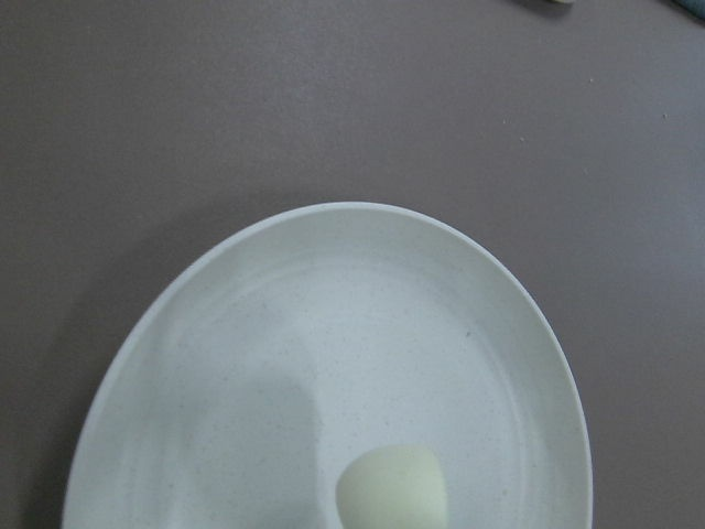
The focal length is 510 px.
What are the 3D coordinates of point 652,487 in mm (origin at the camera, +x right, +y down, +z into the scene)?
(159, 117, 271)

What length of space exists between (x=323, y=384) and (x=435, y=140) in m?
0.13

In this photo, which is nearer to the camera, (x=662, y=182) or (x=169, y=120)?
(x=169, y=120)

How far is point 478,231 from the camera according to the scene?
0.829 feet

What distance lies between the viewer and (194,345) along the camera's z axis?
0.546ft

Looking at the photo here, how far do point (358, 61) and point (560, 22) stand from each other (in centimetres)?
16.8

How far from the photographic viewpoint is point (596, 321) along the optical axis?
0.28m

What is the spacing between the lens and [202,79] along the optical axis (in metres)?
0.20

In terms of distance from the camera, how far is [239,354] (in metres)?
0.18

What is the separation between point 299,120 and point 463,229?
0.09 meters

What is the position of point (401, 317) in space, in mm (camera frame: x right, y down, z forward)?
(20, 21, 211)

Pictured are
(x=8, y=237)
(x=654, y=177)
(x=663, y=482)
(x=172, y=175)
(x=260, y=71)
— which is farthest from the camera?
(x=654, y=177)

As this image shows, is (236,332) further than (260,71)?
No

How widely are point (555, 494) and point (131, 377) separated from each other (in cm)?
17.4

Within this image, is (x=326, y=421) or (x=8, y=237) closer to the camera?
(x=8, y=237)

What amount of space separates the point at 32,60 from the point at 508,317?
20.4 cm

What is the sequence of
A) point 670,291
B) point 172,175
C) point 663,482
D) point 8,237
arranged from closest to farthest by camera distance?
point 8,237 < point 172,175 < point 663,482 < point 670,291

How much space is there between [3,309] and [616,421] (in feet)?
0.91

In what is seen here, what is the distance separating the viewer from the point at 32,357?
15.3cm

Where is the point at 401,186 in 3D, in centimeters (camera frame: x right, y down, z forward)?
(2.2, -3.7, 23.6)

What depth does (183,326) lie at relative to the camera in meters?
0.16

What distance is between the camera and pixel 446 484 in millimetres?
206

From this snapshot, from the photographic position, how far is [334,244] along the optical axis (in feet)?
0.64
